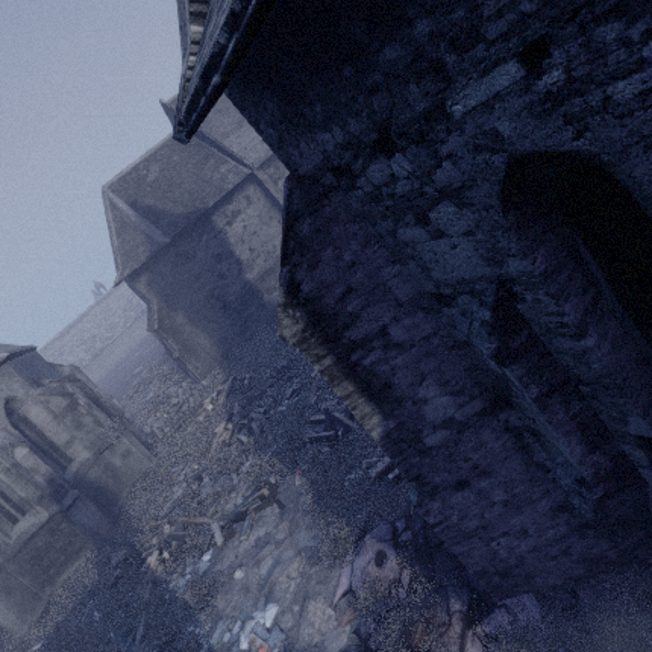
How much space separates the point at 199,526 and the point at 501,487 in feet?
32.6

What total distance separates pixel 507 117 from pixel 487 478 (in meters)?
4.34

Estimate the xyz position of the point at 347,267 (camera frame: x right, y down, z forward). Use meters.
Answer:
(0.20, -0.61, 4.85)

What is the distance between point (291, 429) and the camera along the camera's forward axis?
1475 centimetres

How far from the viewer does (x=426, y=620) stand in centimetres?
725

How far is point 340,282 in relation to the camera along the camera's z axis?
4.93 meters

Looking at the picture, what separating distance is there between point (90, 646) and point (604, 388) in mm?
13990

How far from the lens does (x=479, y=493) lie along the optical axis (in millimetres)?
6046

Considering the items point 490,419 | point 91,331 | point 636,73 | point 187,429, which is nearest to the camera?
point 636,73

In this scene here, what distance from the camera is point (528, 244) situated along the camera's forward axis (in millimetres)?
3589

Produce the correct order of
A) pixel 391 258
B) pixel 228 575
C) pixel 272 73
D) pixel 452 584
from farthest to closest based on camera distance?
pixel 228 575 → pixel 452 584 → pixel 391 258 → pixel 272 73

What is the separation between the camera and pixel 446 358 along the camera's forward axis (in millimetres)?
5284

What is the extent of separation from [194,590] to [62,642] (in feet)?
17.2

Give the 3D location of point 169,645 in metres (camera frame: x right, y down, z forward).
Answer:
(-3.55, 6.99, 11.30)

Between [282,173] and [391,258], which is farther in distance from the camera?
[282,173]

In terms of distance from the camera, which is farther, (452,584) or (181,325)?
(181,325)

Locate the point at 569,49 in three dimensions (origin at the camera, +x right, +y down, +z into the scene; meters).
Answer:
(1.15, -1.33, 2.31)

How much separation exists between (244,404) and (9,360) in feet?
33.1

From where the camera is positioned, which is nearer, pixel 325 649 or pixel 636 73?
pixel 636 73

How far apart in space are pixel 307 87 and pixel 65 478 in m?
19.0

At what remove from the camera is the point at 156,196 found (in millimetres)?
25043

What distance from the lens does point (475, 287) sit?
13.9 feet

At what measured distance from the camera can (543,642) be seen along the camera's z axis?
6311 mm
